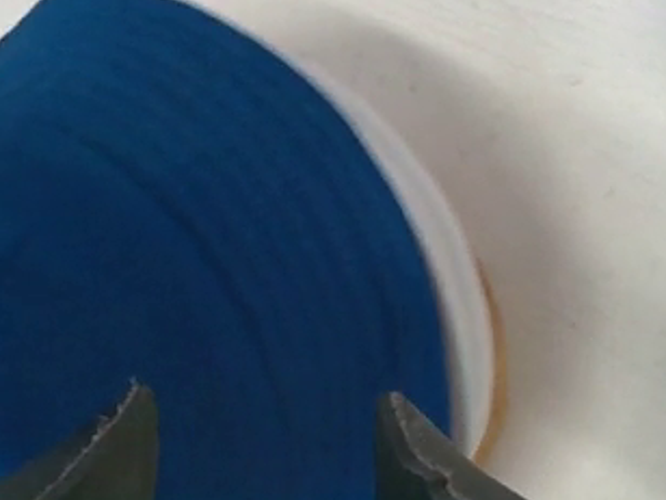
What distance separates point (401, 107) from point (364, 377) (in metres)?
0.16

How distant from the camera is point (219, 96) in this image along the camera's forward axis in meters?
0.23

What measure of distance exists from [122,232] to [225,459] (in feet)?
0.20

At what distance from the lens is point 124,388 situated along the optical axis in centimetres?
18.6

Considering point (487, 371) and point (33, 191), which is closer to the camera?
point (33, 191)

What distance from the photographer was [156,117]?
0.22 meters

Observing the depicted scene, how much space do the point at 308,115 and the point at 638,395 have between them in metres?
0.15

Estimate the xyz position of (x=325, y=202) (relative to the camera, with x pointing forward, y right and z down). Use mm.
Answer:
(221, -2, -12)

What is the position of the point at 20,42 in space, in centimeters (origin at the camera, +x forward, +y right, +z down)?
(26.5, -9.7, -6.4)

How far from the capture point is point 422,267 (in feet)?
0.74

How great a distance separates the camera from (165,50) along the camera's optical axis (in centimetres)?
23.5

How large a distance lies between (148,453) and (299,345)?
78 millimetres

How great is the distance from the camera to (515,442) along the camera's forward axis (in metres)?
0.32

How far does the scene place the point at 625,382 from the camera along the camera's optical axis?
0.29 metres

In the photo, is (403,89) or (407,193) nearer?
(407,193)

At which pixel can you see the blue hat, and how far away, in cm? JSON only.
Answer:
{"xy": [40, 260], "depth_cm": 19.0}

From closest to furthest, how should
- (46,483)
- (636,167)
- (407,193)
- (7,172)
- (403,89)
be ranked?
1. (46,483)
2. (7,172)
3. (407,193)
4. (636,167)
5. (403,89)

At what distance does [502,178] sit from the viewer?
12.57 inches
